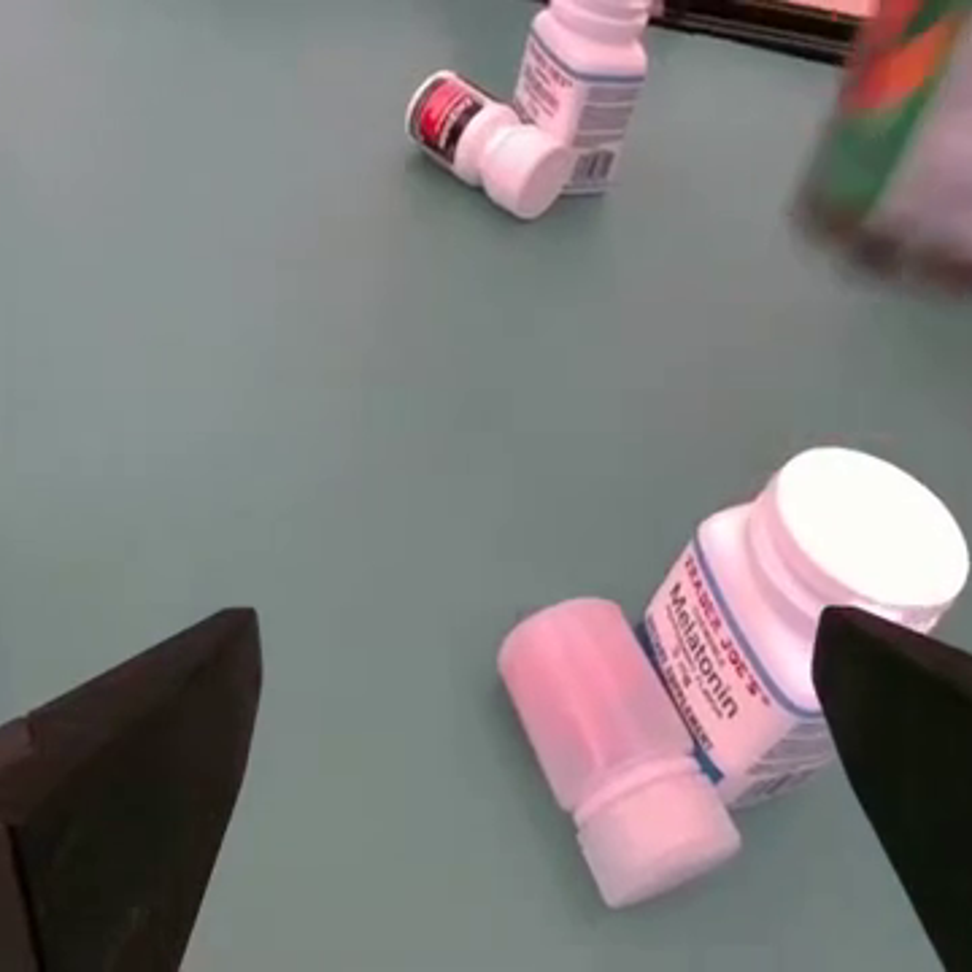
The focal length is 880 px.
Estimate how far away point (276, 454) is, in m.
0.26
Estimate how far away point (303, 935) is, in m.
0.18
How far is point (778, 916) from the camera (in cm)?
19.9
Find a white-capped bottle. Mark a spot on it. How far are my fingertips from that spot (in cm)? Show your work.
Where the fingertips would meet: at (536, 637), depth ≈ 10.9 cm
White-capped bottle: at (584, 66), depth ≈ 34.1 cm
Forward = object depth − fingertip depth = 34.1 − 10.9 = 23.2 cm
Right of the fingertips ≈ 4.1 cm
Down from the fingertips ≈ -18.4 cm
Straight-line distance = √(forward² + right² + down²) = √(23.2² + 4.1² + (-18.4)²) = 29.9 cm
